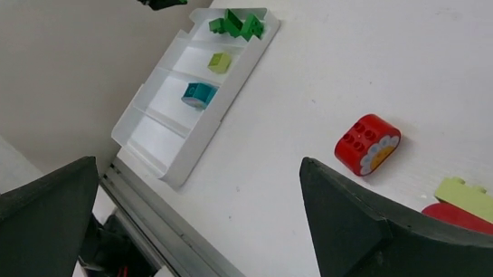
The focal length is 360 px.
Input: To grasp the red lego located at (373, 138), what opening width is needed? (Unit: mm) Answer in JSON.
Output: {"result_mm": 60}
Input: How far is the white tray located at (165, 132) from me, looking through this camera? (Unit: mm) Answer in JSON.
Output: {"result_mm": 701}
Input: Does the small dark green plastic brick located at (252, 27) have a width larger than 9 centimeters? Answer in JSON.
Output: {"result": false}
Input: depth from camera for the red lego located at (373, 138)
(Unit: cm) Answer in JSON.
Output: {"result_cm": 35.5}
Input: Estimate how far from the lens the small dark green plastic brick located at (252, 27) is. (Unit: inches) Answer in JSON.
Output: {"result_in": 24.6}
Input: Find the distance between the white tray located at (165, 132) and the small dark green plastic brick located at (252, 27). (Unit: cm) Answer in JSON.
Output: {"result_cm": 25.9}
